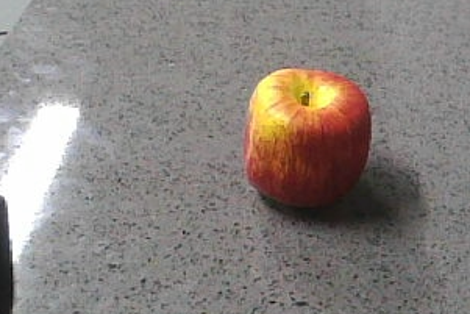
What's the minimum gripper opening that fits around the apple? Use a full sentence.
The width across the apple works out to 65mm.

From this vantage point, how far off is the apple? Use a full sentence.
Seen from the camera, the apple lies at a depth of 387mm.

